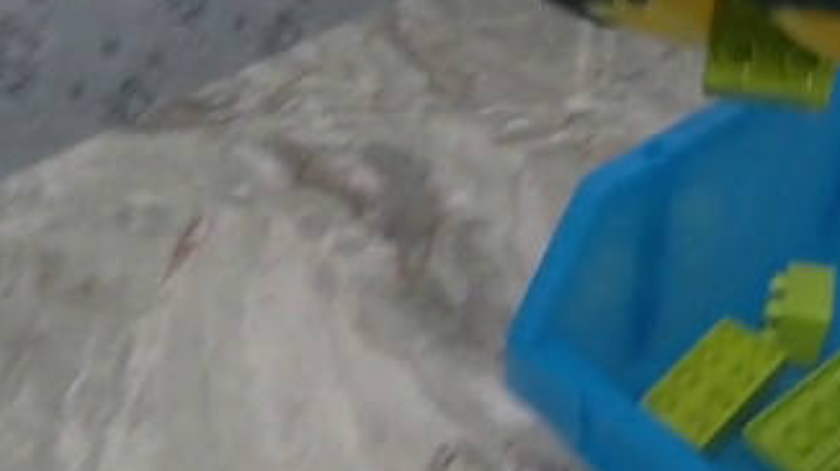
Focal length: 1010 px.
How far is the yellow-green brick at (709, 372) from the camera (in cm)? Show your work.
Real size ≈ 3.3 cm
Opposite edges: (688, 351), (745, 408)
Apparent size = √((745 − 688)² + (408 − 351)²) = 81 px
Depth = focal length × real size ÷ apparent size = 1010 × 3.3 ÷ 81 = 41.1 cm
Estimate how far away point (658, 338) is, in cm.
43.1
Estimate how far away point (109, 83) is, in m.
0.62
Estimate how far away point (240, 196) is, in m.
0.53
